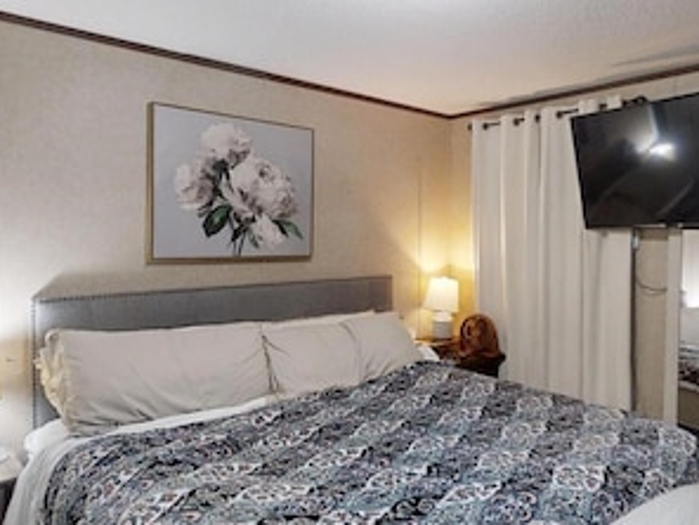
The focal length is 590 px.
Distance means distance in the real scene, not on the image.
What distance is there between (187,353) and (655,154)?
2457 millimetres

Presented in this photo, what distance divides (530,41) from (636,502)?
1.98m

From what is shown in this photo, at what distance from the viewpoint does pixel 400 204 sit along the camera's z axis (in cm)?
405

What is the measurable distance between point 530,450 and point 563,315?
1714mm

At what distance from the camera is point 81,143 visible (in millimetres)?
2856

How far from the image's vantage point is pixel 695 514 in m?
1.96

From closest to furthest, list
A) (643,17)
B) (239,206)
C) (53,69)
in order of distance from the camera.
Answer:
(643,17) < (53,69) < (239,206)

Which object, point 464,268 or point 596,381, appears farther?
point 464,268

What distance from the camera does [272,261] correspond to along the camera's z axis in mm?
3483

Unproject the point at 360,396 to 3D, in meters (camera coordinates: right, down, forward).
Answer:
(0.07, 0.61, 2.76)

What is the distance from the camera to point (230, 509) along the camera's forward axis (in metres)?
1.67

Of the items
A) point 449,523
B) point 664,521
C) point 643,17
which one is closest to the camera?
point 449,523

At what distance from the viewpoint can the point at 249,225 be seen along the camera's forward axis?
3.38 metres

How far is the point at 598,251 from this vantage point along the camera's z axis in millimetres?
3314

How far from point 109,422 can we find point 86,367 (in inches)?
9.2

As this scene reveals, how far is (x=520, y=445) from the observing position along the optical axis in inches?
80.4

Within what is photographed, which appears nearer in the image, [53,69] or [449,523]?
[449,523]

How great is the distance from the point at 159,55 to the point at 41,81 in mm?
548

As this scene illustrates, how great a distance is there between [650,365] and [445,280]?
4.67 feet

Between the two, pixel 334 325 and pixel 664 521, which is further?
pixel 334 325

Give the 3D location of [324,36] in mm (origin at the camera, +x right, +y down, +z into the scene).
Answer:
(-93, -1039, 2704)

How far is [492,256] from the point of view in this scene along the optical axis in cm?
395

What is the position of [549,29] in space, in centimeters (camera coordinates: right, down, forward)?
(89, -103, 248)
